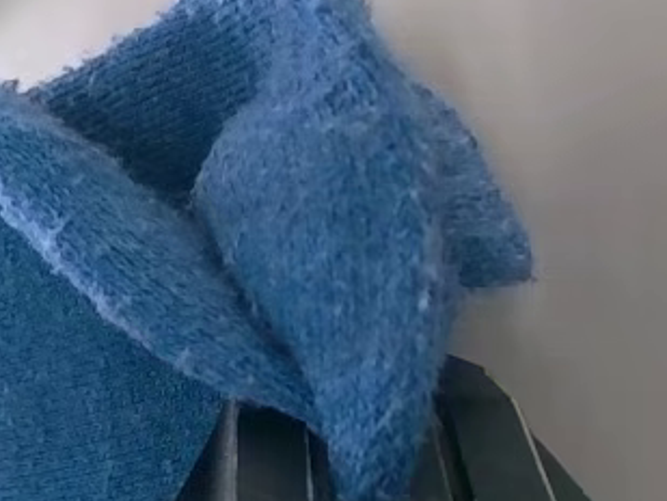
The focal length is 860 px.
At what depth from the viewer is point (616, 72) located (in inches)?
4.29

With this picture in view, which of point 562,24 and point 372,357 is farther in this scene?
point 562,24

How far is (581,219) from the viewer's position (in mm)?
105

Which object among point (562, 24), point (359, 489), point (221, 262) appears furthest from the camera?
point (562, 24)

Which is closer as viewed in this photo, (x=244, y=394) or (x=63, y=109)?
(x=244, y=394)

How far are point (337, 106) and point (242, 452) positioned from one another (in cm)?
3.2

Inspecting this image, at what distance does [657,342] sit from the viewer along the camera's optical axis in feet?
0.315

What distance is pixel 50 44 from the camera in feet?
0.633

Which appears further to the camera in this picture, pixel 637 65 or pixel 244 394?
pixel 637 65

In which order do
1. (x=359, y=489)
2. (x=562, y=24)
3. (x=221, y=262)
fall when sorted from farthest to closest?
1. (x=562, y=24)
2. (x=221, y=262)
3. (x=359, y=489)

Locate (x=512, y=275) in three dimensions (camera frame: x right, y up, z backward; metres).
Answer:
(0.020, -0.003, -0.099)

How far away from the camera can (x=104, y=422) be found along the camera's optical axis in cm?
9.9

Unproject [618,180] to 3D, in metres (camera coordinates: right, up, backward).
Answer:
(0.034, 0.008, -0.104)

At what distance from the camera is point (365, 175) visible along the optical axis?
2.86 inches

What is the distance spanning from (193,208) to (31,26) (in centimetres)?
12.7

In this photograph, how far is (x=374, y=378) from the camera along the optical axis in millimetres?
66

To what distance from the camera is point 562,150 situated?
109 mm

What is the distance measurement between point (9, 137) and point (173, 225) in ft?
0.067

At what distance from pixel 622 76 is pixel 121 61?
2.42 inches

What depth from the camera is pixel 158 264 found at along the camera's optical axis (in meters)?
0.082

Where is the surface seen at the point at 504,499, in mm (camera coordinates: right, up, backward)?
(13, -19, -66)

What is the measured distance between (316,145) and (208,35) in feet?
0.101
